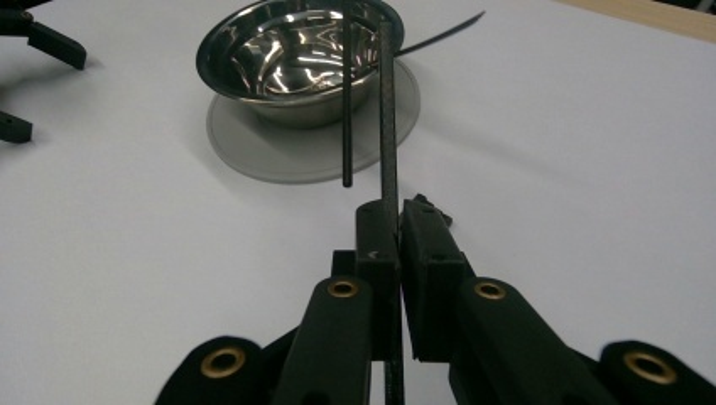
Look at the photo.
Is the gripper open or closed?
The gripper is closed on a thin dark rod.
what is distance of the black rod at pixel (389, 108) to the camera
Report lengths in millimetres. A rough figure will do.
Around 125 millimeters.
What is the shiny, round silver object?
A metal bowl.
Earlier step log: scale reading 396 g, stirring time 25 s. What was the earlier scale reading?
The earlier scale reading was 396 g.
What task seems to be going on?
Using thin rods at a bowl, perhaps stirring.
